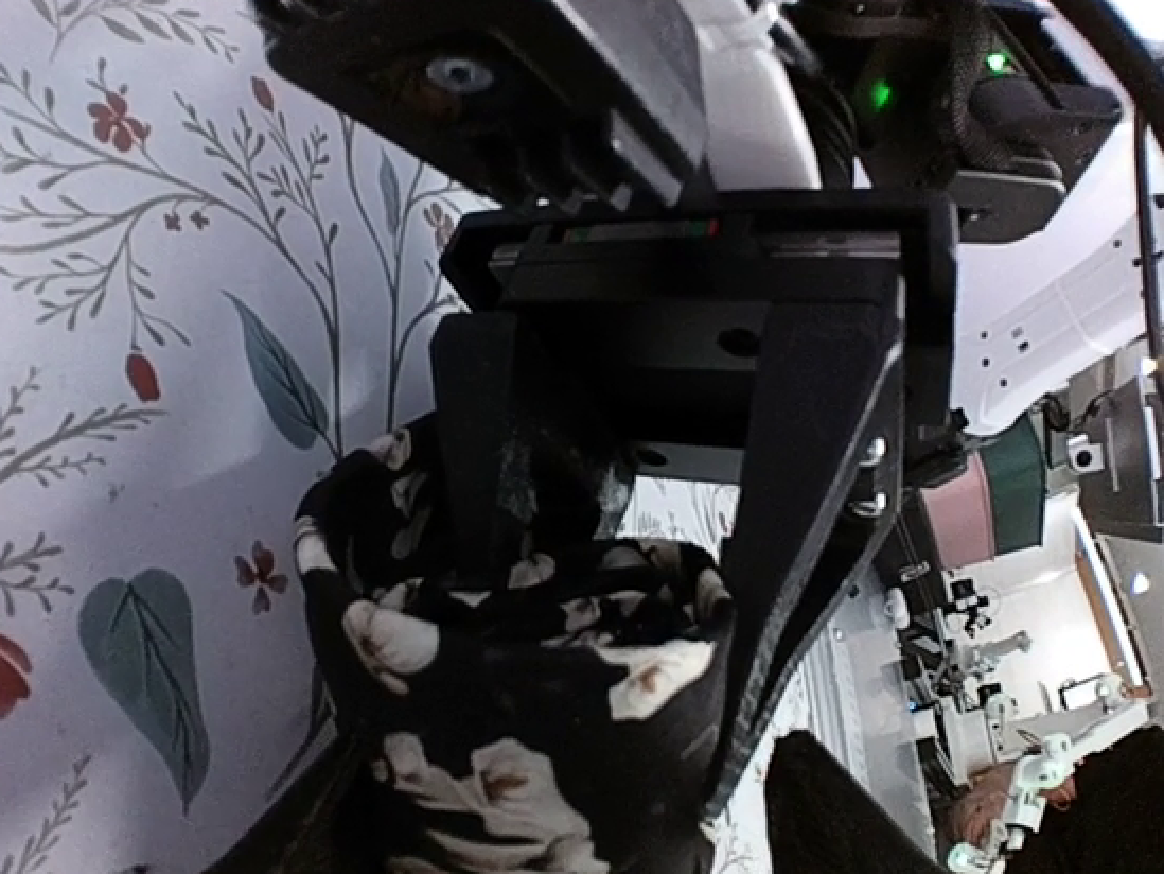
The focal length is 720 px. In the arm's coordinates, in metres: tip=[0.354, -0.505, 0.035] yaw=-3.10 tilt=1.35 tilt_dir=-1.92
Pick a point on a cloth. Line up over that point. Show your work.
Cloth: pixel (528, 707)
Spot straight below the gripper: (366, 778)
Error right in the picture ~ -0.031 m (measured parallel to the ground, though from here the point appears right of the landing spot)
Error up in the picture ~ 0.000 m
Picture right, in the arm's axes = (cos(yaw), sin(yaw)) = (cos(-3.10), sin(-3.10)) = (-0.999, -0.042)
Picture up, in the arm's axes = (-sin(yaw), cos(yaw)) = (0.042, -0.999)
Move = error right * picture right + error up * picture up = -0.031 * (-0.999, -0.042) + 0.000 * (0.042, -0.999) = (0.031, 0.001) m
Target = tip + move = (0.354, -0.505) + (0.031, 0.001) = (0.385, -0.504) m
Length of the move = sqrt(0.031**2 + 0.001**2) = 0.031 m
Already lined up (within 0.02 m)? 0.031 >= 0.02, so no
